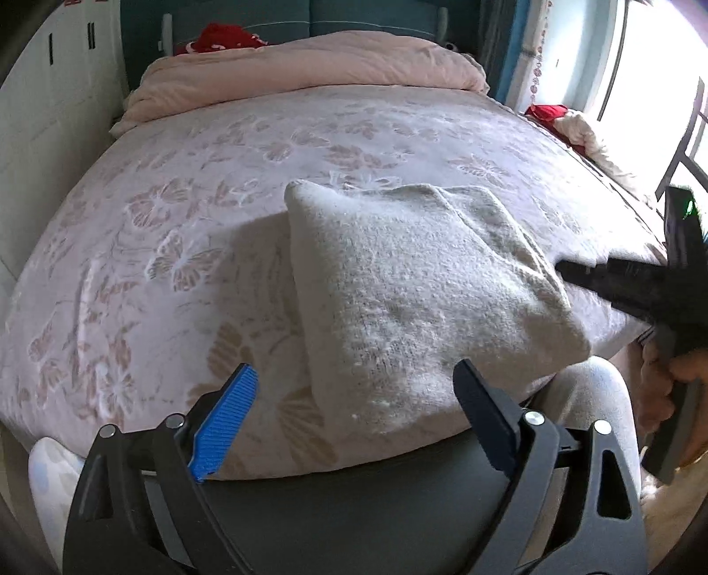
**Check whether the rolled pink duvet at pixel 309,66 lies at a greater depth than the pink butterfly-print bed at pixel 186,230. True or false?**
true

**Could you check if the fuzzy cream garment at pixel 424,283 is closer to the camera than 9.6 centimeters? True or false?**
false

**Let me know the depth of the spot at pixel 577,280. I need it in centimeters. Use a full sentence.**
Relative to the camera, the spot at pixel 577,280 sits at a depth of 18.6 centimeters.

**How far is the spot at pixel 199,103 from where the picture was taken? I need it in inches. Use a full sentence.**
The spot at pixel 199,103 is at a depth of 26.9 inches.

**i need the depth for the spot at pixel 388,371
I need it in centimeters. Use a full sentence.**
The distance between the lens and the spot at pixel 388,371 is 16.8 centimeters.

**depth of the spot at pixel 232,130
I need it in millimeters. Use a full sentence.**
Looking through the camera, the spot at pixel 232,130 is about 519 millimeters away.

